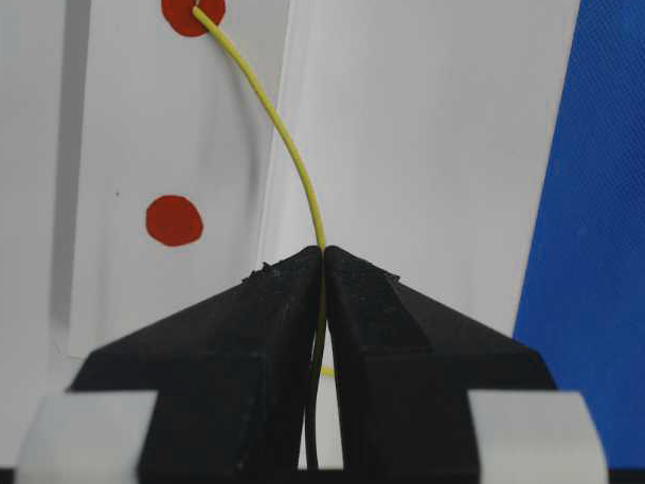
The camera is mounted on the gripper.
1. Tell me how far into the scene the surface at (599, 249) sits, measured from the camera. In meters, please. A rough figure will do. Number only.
0.23
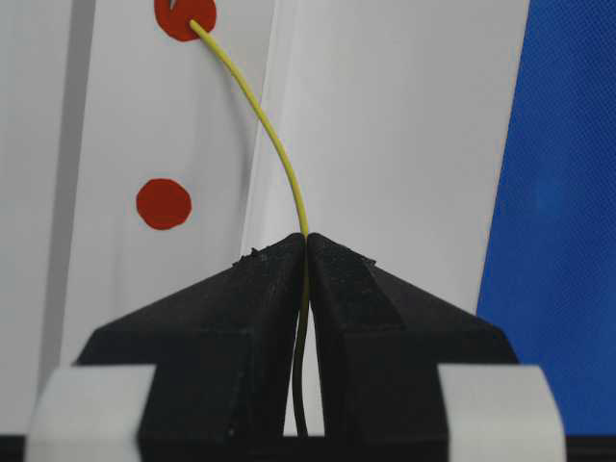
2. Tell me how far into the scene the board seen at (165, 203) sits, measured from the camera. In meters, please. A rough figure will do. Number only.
0.19
